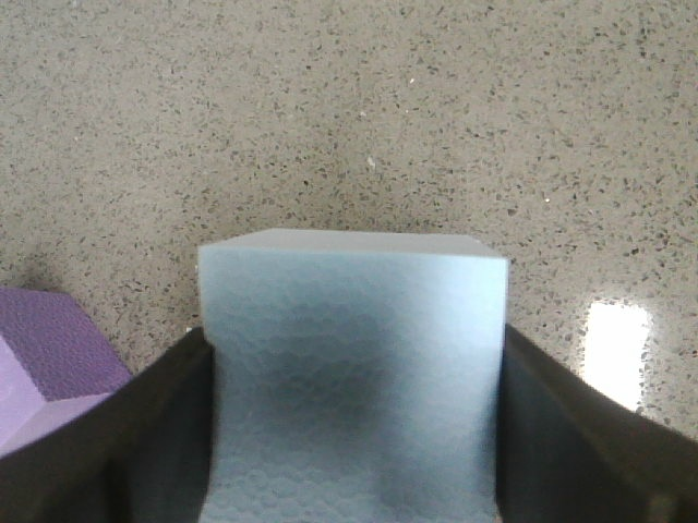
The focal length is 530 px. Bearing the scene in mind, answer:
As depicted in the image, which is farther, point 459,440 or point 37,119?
point 37,119

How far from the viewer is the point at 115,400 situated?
0.083 m

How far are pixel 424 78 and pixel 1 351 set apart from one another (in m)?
0.206

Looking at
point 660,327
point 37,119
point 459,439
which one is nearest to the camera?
point 459,439

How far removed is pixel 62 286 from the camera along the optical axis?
0.263m

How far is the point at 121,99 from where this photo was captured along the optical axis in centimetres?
27.9

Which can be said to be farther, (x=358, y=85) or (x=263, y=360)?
(x=358, y=85)

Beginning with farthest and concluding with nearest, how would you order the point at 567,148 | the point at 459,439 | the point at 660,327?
1. the point at 567,148
2. the point at 660,327
3. the point at 459,439

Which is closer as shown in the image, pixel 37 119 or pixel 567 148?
pixel 567 148

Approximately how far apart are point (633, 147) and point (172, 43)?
22.7 cm

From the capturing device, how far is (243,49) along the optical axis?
272mm

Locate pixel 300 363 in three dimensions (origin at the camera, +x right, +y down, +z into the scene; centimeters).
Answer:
(-0.9, 2.4, 10.1)

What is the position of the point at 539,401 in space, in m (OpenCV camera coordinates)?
(0.030, 0.026, 0.086)

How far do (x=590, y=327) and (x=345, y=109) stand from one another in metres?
0.144

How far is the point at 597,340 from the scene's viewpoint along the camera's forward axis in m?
0.215

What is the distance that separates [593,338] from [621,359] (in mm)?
12

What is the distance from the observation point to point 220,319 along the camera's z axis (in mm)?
102

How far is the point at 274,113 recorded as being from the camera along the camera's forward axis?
0.857 ft

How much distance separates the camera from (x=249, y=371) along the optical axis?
0.102 metres

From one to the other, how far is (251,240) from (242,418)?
0.036m

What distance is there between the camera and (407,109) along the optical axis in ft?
0.818

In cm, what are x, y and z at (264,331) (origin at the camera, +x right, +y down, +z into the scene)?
(-1.6, 1.8, 10.1)
